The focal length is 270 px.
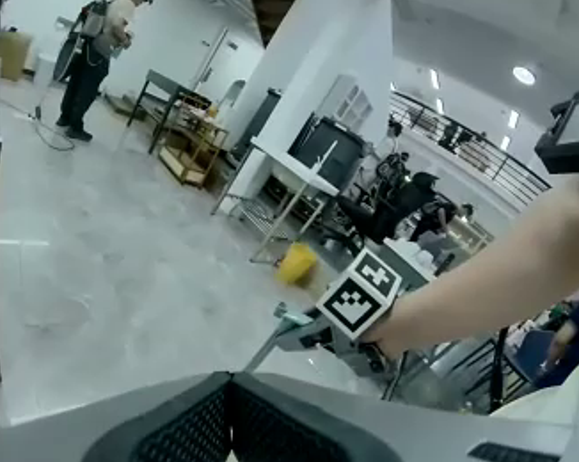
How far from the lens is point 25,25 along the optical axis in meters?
2.023

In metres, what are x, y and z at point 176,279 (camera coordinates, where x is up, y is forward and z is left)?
(-0.262, 1.334, 0.593)

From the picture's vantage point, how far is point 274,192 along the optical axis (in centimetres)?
291.0

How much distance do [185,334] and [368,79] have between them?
432.7cm

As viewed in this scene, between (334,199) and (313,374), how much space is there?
166.6cm

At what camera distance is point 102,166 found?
5.893 ft

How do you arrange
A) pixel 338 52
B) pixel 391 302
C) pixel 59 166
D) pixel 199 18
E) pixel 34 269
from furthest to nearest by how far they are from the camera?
pixel 199 18 > pixel 338 52 > pixel 59 166 > pixel 34 269 > pixel 391 302

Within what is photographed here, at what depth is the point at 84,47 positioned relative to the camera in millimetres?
1587

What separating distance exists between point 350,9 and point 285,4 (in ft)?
5.815

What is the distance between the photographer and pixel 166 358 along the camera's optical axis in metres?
0.911

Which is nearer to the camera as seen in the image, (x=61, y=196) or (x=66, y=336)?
(x=66, y=336)

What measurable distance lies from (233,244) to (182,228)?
0.453 meters

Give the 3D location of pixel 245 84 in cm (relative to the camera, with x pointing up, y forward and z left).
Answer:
(167.6, 286.8, 43.3)

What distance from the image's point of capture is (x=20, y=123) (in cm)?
149.2

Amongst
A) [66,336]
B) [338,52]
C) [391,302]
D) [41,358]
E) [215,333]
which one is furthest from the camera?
[338,52]

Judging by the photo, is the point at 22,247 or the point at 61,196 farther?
the point at 61,196

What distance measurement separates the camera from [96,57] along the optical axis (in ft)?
5.526

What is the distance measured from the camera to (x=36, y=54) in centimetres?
235.3

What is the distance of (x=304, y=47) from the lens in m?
2.669

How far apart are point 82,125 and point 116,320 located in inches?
82.08

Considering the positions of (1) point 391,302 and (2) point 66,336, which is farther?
(2) point 66,336

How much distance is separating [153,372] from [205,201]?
1.871 m

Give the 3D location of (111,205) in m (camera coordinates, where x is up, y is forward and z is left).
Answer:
(0.181, 1.470, 1.120)
